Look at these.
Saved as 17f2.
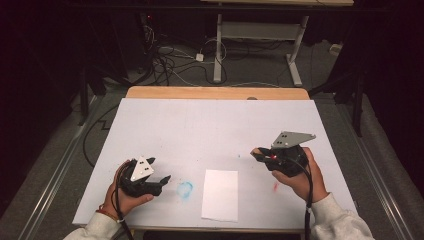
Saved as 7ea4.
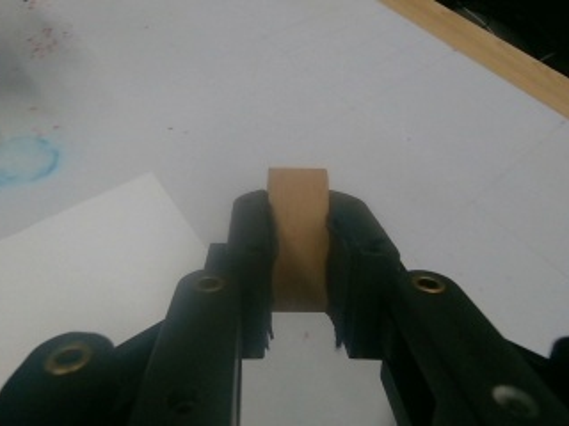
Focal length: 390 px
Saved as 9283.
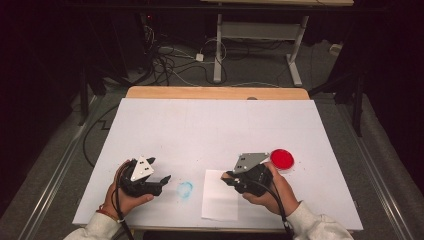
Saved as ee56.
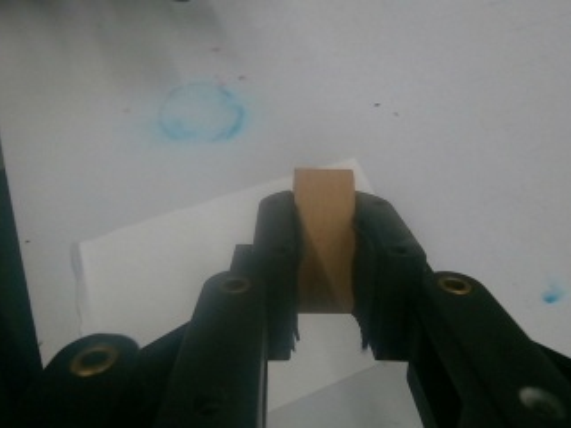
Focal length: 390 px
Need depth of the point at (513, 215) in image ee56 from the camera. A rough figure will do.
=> 208 millimetres.
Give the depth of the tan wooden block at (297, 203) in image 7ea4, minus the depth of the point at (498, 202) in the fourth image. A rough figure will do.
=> -106 millimetres.
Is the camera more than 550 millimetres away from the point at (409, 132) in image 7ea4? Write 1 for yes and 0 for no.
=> 0
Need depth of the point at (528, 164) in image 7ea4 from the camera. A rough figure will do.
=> 312 millimetres.
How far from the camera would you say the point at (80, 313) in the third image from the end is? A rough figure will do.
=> 206 millimetres.
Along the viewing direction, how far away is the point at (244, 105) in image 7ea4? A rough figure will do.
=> 312 millimetres.
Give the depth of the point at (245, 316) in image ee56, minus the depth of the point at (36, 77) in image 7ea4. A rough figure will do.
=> -238 millimetres.
